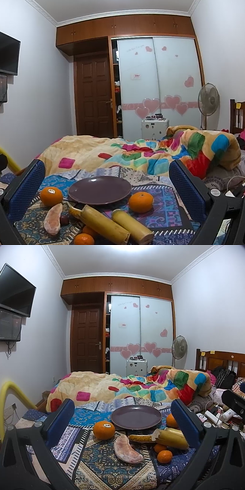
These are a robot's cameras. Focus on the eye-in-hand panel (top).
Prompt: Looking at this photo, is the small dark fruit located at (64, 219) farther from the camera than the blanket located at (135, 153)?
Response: Nope.

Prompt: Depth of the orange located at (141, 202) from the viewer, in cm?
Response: 30.8 centimetres.

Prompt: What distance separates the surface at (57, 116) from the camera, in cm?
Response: 235.0 centimetres.

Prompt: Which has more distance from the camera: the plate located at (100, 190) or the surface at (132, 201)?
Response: The plate located at (100, 190).

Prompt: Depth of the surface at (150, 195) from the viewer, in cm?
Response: 32.6 centimetres.

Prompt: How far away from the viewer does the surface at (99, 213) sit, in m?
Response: 0.234 metres.

